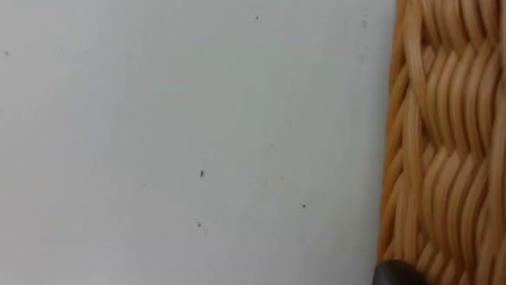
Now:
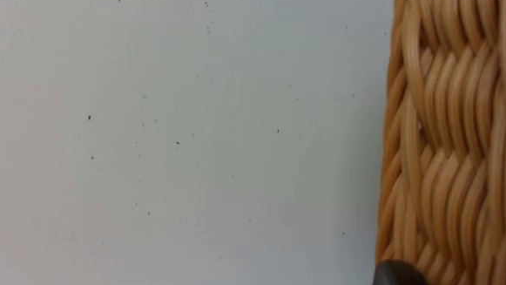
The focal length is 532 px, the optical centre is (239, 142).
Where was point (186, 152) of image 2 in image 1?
[314, 218]
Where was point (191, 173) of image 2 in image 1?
[317, 246]
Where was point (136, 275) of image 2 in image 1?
out of view
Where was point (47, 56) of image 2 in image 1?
[155, 90]
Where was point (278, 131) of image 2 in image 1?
hidden
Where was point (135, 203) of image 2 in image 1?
out of view
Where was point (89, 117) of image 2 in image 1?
[199, 170]
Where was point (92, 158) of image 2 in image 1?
[199, 226]
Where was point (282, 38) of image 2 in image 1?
hidden
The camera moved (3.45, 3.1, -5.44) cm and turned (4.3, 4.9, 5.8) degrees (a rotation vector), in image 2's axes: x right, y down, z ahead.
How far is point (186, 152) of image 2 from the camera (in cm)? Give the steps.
In image 1: (314, 218)
Lens distortion: small
Without the rotation = (314, 218) rotated by (-4.3, -4.9, -5.8) degrees = (278, 253)
Disparity in y = 253 − 152 = 101 px
Pixels from centre = 253 − 142 = 111 px
Depth = (focal length × move down − pixels from centre × move ahead) / disparity = (532 × 3.1 − 111 × (-5.44)) / 101 = (1649.2 − (-603.84)) / 101 = 2253.04 / 101 = 22.3 cm
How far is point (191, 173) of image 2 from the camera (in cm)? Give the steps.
In image 1: (317, 246)
Lens distortion: small
Without the rotation = (317, 246) rotated by (-4.3, -4.9, -5.8) degrees = (284, 281)
Disparity in y = 281 − 173 = 108 px
Pixels from centre = 281 − 142 = 139 px
Depth = (focal length × move down − pixels from centre × move ahead) / disparity = (532 × 3.1 − 139 × (-5.44)) / 108 = (1649.2 − (-756.16)) / 108 = 2405.36 / 108 = 22.3 cm
